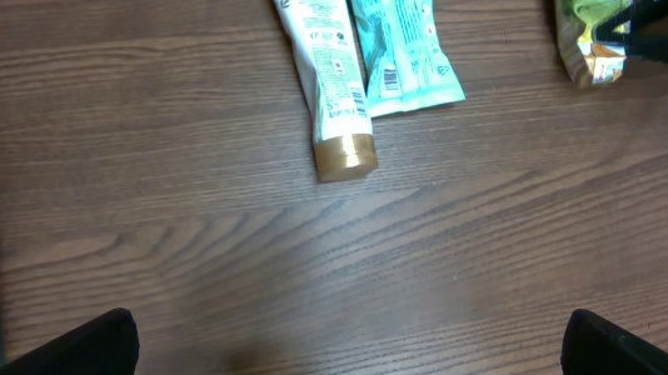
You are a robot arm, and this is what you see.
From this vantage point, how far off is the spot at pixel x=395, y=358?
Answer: The spot at pixel x=395, y=358 sits about 34.1 cm away.
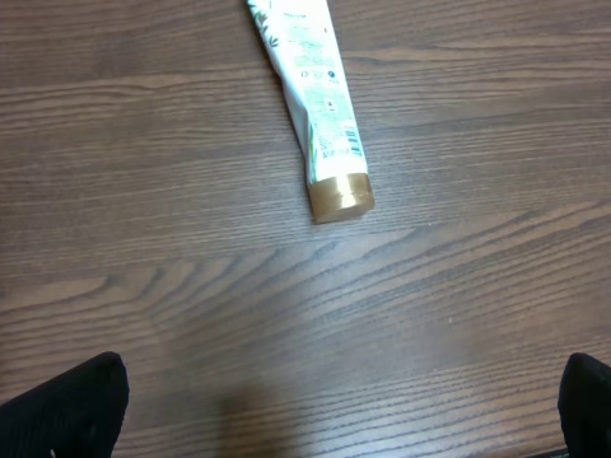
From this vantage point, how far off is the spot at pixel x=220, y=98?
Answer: The spot at pixel x=220, y=98 sits about 35.6 cm away.
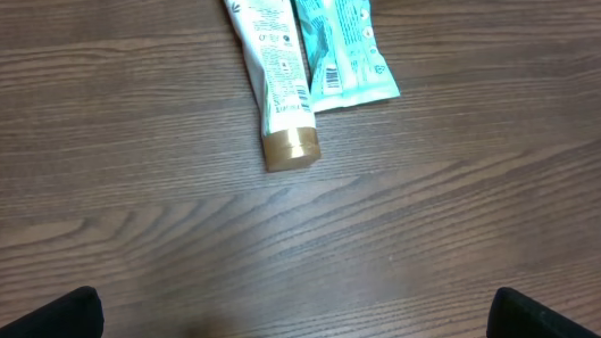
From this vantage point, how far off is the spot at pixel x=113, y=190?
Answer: The spot at pixel x=113, y=190 sits about 32.6 cm away.
